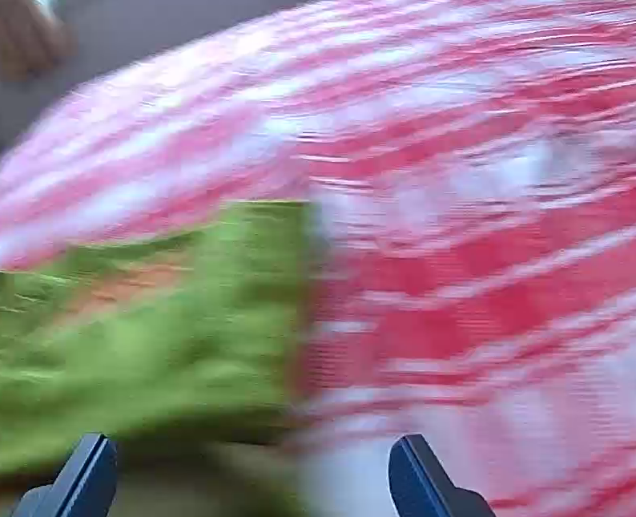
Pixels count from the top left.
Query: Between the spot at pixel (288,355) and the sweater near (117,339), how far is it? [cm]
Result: 9.9 centimeters
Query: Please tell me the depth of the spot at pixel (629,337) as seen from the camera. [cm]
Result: 16.9 centimeters
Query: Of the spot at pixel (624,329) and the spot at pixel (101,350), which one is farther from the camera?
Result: The spot at pixel (101,350)
